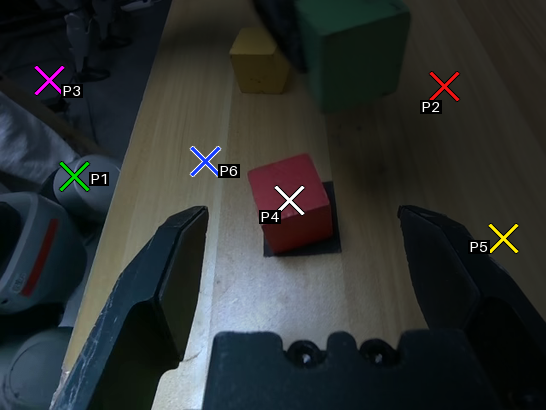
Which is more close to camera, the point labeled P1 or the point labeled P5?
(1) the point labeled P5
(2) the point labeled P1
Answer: 1
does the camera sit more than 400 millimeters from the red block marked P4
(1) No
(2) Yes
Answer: 1
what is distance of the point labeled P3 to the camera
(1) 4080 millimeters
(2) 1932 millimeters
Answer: 2
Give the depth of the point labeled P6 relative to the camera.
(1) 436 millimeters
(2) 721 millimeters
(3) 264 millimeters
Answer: 3
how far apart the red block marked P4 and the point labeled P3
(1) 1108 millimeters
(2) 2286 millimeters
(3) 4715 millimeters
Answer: 2
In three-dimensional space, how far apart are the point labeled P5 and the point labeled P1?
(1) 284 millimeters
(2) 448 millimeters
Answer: 2
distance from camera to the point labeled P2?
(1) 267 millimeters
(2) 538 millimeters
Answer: 1
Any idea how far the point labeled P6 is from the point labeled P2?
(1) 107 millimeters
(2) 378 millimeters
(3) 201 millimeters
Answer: 3
